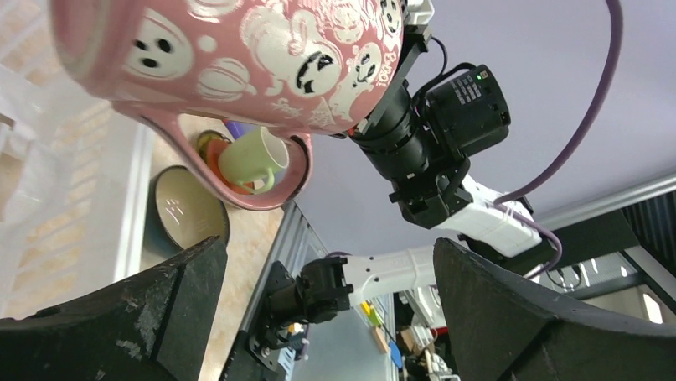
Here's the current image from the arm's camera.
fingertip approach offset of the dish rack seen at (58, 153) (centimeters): 16.1
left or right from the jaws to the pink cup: left
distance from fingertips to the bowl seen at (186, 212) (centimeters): 39.4
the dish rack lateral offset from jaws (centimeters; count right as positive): -24.5
